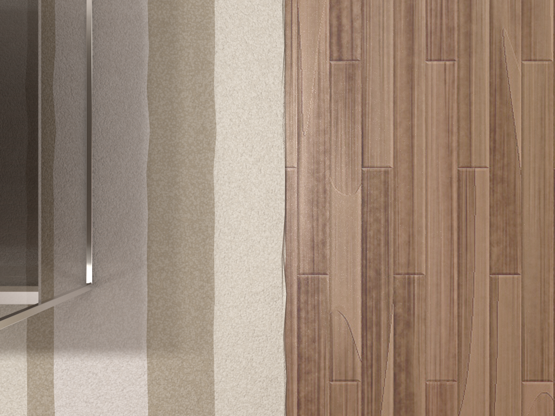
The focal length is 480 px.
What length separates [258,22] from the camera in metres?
1.28

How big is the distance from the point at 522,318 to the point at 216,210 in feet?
2.85

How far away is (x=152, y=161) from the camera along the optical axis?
1278 mm

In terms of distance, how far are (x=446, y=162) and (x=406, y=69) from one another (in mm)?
271

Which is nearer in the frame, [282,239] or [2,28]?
[2,28]

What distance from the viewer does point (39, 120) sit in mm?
1023

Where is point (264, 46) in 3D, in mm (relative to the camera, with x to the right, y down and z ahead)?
(-34, -429, 1279)

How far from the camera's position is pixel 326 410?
50.7 inches

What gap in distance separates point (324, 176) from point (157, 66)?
1.75 ft

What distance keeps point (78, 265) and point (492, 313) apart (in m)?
1.11

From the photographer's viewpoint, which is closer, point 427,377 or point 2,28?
point 2,28

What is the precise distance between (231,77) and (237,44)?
0.29 ft

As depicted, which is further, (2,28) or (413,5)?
(413,5)

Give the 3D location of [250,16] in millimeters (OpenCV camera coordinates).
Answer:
(-73, -510, 1279)

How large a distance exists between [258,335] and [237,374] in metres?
0.12

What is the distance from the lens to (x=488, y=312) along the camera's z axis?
129 centimetres

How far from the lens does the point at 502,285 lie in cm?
129

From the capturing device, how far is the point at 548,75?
1.29 metres

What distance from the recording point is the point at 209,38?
4.18 feet

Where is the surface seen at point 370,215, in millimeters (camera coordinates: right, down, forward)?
(249, 20, 1287)

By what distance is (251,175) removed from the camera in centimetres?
128
